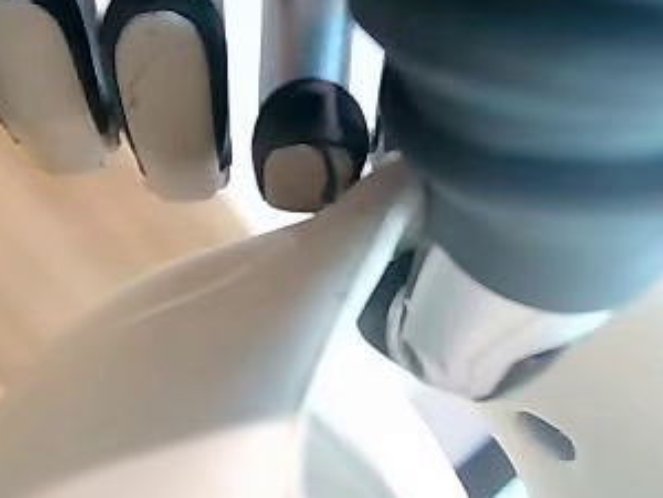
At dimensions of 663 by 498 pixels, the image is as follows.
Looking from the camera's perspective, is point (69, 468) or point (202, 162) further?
point (202, 162)

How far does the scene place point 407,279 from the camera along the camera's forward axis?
3.34 inches

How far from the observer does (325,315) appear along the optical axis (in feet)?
0.259

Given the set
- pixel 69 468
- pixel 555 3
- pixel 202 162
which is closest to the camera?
pixel 555 3

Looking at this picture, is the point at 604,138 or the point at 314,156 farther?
the point at 314,156

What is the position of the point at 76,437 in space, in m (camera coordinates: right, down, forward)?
(-0.031, 0.023, 0.078)

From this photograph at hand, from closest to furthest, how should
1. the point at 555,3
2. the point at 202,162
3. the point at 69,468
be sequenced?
1. the point at 555,3
2. the point at 69,468
3. the point at 202,162

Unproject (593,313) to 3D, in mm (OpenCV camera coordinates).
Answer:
(27, 7, 75)

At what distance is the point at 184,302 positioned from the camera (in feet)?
0.301

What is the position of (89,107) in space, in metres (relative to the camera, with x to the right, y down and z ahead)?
(-0.035, -0.020, 0.091)

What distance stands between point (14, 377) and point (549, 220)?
10.0 cm

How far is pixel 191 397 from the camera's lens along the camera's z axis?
79 millimetres

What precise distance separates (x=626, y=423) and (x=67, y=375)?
6.8cm

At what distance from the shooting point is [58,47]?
0.082m

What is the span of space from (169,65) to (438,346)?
5.1 cm

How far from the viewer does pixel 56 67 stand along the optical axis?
84mm

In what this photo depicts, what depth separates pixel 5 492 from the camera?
2.96 inches

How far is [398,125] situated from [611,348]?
0.041 meters

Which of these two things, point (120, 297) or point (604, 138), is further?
point (120, 297)

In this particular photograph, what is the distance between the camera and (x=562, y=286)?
0.073 m

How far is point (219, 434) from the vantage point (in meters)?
0.074

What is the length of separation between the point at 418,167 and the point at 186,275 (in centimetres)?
4.2
